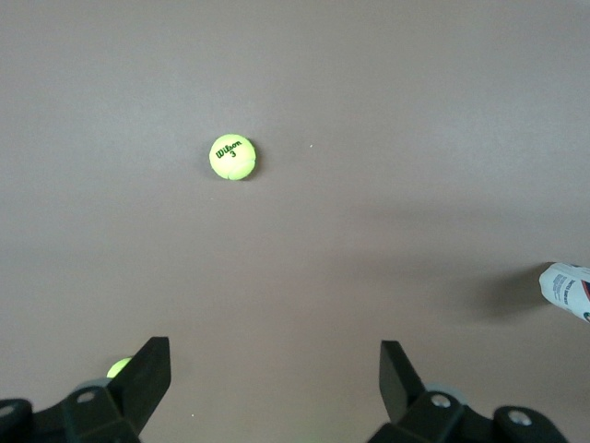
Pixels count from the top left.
Tell me by how much point (330, 374) is farther from the camera than point (442, 393).
Looks like 52.6cm.
If I'm looking through this camera, how far away is point (114, 340)?
Close to 63.3cm.
Say the depth of point (315, 405).
Estimated at 65.0cm.
How distant is point (442, 393) from point (217, 65)?
They're about 56.2cm apart.
Quick one: depth of point (193, 84)?
Point (193, 84) sits about 56.0cm away.
Tell me if point (529, 349) is beyond 30cm from the camera.
Yes
Could you estimate how far point (217, 65) is from the camera?
It's about 55.5cm away.
